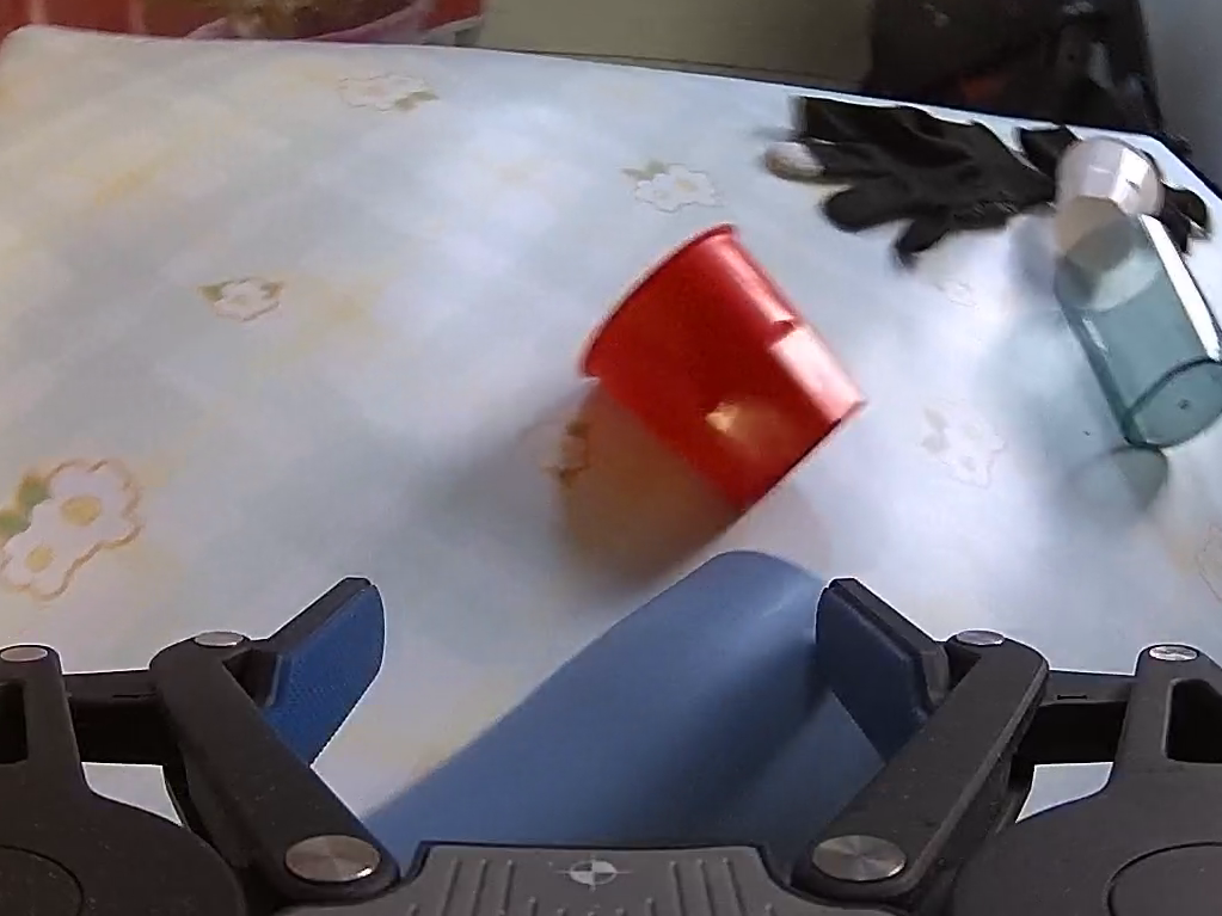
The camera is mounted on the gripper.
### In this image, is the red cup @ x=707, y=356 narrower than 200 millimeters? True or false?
true

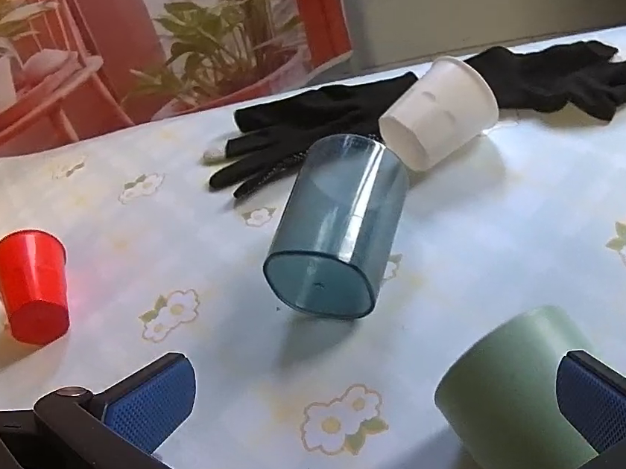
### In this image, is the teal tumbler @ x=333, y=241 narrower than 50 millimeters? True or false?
false

